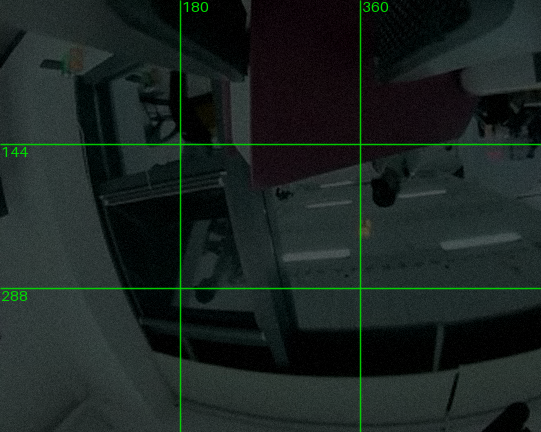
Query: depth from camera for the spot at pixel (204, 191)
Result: approx. 1.06 metres
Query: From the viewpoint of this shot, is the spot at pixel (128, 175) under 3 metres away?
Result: yep
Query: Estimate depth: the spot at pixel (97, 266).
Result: approx. 1.26 metres
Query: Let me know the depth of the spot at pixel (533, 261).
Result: approx. 2.22 metres
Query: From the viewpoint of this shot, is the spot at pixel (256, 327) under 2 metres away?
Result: yep
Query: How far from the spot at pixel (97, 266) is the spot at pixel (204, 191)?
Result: approx. 0.82 metres
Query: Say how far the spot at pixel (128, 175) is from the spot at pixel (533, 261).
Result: approx. 4.54 metres
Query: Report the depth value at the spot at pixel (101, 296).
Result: approx. 1.25 metres
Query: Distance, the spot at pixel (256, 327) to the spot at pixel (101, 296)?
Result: approx. 0.90 metres
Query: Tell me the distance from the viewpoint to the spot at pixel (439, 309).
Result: approx. 2.23 metres
